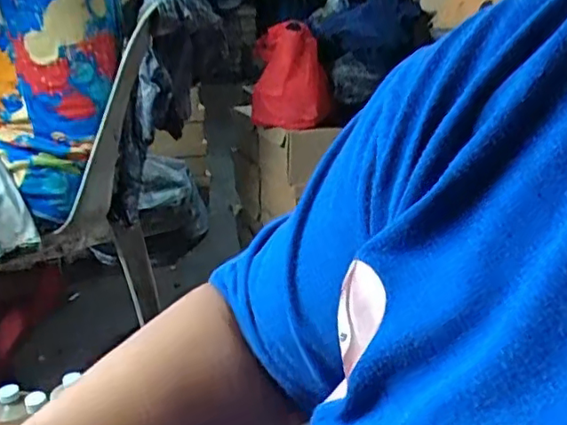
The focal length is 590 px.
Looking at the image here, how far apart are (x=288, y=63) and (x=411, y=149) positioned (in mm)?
907

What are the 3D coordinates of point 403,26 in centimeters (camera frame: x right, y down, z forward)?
(24.8, -38.6, 122.5)

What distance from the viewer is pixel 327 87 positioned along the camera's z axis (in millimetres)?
1134

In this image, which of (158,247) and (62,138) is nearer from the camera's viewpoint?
(62,138)

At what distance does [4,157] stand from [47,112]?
9.0 centimetres

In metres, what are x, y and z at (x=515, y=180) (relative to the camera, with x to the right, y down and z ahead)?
(0.074, -0.010, 0.189)

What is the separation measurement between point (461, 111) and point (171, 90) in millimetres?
860

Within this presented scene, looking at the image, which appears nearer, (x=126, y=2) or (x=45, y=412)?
(x=45, y=412)

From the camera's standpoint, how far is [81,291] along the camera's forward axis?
1466mm

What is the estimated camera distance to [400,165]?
219 mm

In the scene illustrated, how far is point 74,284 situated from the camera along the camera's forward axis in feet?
4.78

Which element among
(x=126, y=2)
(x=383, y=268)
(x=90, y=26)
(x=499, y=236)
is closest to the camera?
(x=499, y=236)

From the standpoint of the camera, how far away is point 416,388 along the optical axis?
184mm

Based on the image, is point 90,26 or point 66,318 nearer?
point 90,26

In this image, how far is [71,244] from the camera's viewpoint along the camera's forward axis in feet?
3.07

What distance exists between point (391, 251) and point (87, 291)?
4.528 feet

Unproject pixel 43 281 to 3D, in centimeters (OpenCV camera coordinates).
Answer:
(-55.9, 16.0, 137.3)

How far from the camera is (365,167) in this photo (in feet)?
0.79

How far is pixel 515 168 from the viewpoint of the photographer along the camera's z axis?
190 mm

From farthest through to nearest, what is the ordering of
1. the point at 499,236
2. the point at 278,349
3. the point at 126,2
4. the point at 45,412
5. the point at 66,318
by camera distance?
the point at 66,318, the point at 126,2, the point at 278,349, the point at 45,412, the point at 499,236

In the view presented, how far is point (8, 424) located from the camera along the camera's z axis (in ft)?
2.95

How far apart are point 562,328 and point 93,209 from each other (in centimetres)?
87.8

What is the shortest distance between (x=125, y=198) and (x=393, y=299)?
2.832 feet
